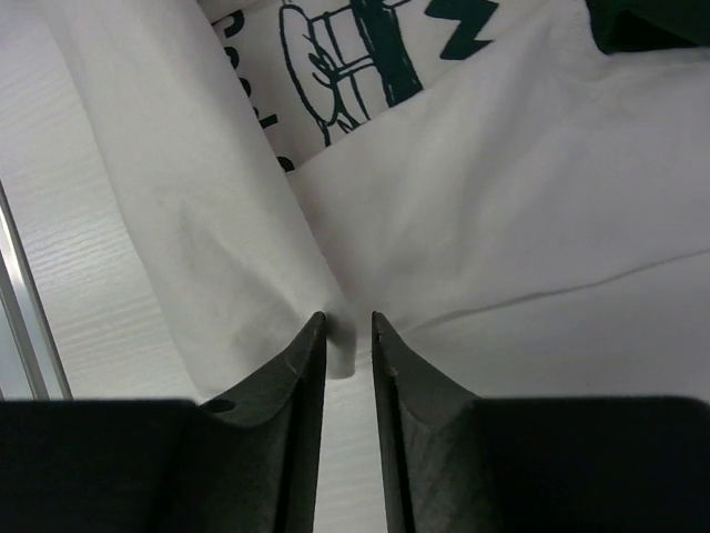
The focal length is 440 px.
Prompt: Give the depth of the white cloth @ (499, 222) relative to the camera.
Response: Approximately 0.173 metres.

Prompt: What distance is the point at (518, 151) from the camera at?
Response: Approximately 0.169 metres.

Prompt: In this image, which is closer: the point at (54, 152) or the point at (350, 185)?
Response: The point at (350, 185).

